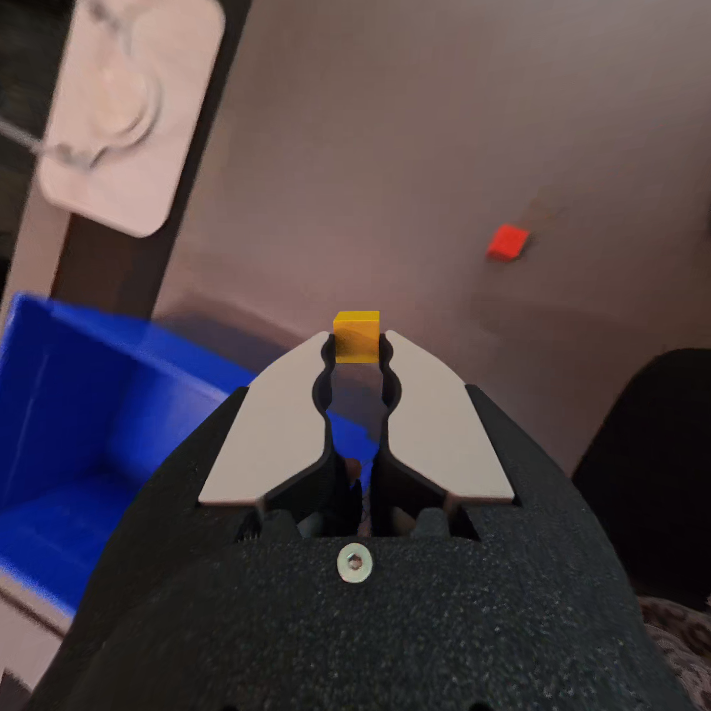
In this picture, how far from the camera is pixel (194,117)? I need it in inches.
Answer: 11.4
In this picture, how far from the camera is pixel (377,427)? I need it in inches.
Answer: 11.1
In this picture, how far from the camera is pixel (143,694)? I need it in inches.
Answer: 1.5
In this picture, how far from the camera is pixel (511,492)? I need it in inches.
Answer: 2.5
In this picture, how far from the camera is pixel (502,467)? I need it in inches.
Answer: 2.7
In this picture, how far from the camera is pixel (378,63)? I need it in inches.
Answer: 10.2
